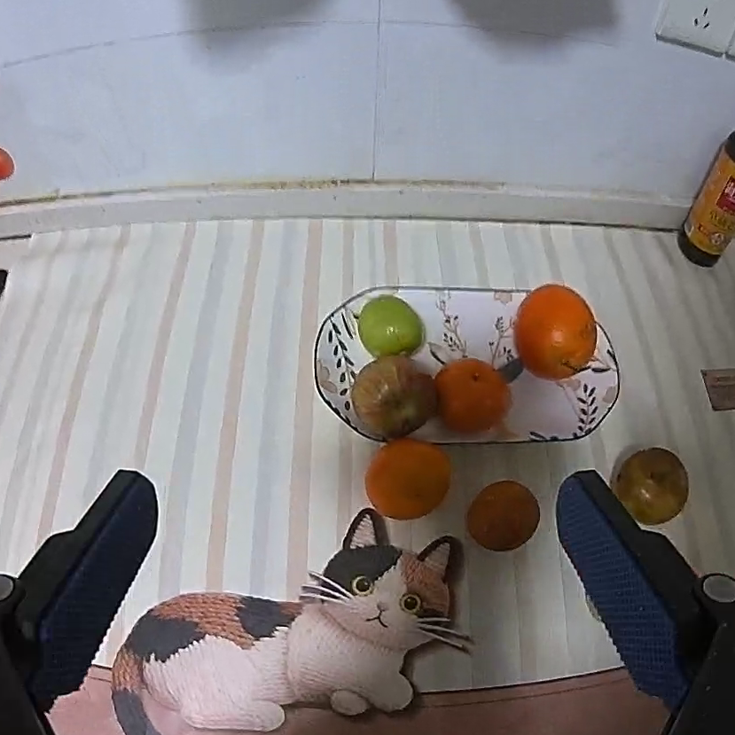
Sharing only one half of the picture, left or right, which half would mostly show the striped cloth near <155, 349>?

left

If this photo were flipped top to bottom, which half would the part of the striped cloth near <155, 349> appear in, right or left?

left

